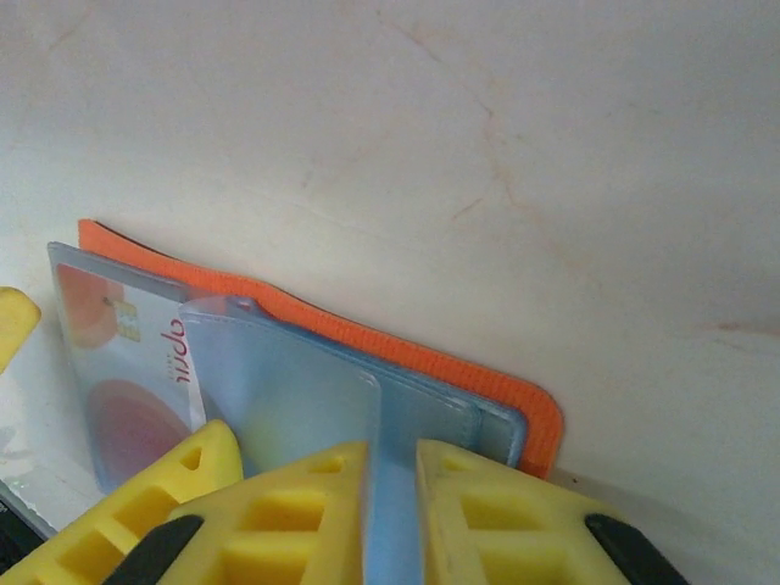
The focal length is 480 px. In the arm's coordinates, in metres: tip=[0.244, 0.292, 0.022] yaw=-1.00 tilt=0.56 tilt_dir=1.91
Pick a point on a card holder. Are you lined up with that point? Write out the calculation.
Card holder: at (367, 335)
Where the gripper would land: (402, 455)
Gap right in the image ~ -0.011 m
Gap up in the image ~ 0.021 m
Image right, in the arm's axes = (cos(yaw), sin(yaw)) = (cos(-1.00), sin(-1.00)) = (0.540, -0.841)
Image up, in the arm's axes = (-sin(yaw), cos(yaw)) = (0.841, 0.540)
Move = gap right * image right + gap up * image up = -0.011 * (0.540, -0.841) + 0.021 * (0.841, 0.540) = (0.012, 0.021) m
New position = tip + move = (0.244, 0.292) + (0.012, 0.021) = (0.256, 0.313) m
Length of the move = sqrt(0.012**2 + 0.021**2) = 0.024 m
Lined up (within 0.02 m)? 0.024 >= 0.02, so no
